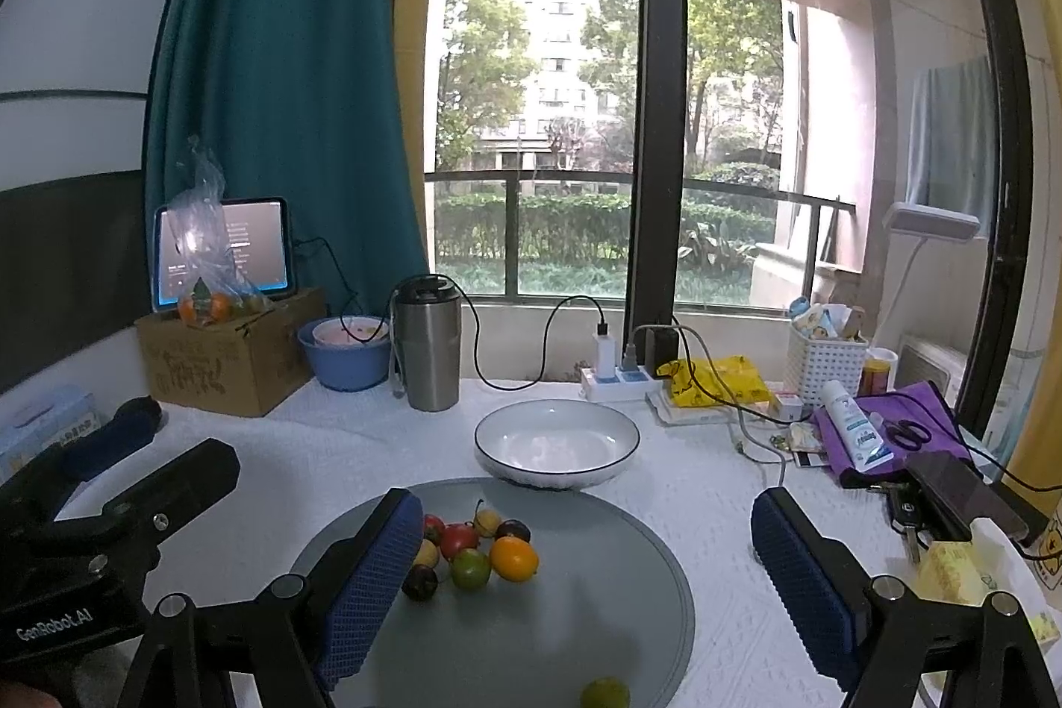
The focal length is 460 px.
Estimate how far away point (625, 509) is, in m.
0.42
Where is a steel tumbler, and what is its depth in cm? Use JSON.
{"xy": [428, 347], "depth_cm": 55.6}
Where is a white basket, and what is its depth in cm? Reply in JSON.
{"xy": [827, 354], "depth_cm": 55.4}
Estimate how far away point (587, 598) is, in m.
0.31
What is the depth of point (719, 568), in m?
0.34
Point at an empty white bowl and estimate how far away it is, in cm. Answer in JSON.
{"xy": [557, 444], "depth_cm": 51.6}
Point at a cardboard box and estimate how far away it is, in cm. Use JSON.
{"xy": [228, 354], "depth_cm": 46.6}
